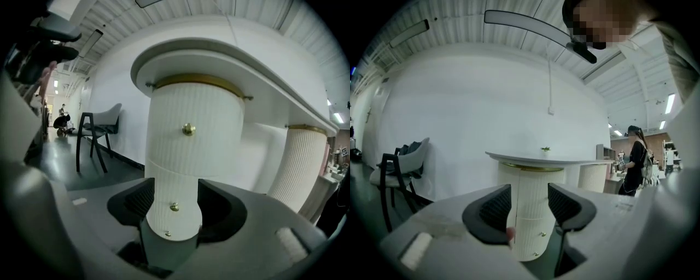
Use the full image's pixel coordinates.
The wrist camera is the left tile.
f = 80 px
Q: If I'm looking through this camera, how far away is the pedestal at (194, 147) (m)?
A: 0.176 m
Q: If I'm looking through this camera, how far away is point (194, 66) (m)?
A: 0.143 m
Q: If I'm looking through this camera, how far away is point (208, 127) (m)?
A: 0.169 m
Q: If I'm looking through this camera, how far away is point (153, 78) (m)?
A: 0.217 m
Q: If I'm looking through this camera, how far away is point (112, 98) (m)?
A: 0.997 m
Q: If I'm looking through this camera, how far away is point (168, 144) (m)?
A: 0.192 m
